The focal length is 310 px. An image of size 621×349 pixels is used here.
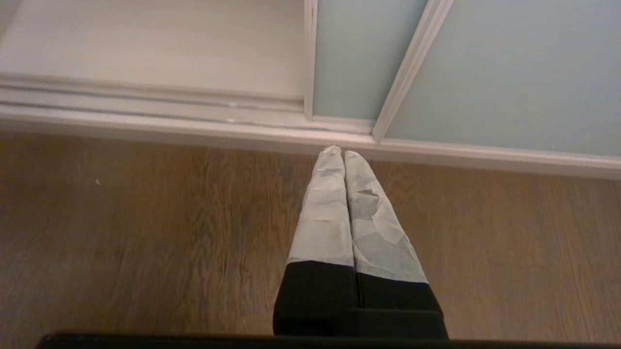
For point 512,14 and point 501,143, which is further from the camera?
point 501,143

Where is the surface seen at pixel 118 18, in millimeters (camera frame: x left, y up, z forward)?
(454, 373, 732)

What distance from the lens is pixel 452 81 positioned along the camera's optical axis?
0.486m

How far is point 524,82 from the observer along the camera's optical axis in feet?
1.567

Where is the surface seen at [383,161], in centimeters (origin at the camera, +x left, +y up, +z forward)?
(-16.7, 3.4, 72.3)

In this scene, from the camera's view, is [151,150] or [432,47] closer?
[432,47]

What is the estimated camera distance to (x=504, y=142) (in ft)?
2.124

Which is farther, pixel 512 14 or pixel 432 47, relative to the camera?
pixel 432 47

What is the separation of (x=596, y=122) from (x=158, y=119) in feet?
2.827

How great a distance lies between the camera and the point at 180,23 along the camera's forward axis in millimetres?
734

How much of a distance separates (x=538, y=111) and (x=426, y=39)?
293 millimetres

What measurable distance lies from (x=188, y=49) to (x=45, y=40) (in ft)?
1.057

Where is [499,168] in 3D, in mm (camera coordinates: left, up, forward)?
(-448, 18, 734)

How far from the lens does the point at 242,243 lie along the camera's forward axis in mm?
642

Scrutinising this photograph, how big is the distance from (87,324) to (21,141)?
444 millimetres

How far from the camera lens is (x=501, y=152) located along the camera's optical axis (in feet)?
2.230

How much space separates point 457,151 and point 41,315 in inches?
35.13

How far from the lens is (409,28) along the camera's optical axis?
0.436 metres

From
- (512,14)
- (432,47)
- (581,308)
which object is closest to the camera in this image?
(512,14)

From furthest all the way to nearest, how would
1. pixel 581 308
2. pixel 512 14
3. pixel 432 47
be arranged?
pixel 581 308
pixel 432 47
pixel 512 14

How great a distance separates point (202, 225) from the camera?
2.136 feet

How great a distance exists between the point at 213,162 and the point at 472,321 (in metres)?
0.635

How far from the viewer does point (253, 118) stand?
679 mm
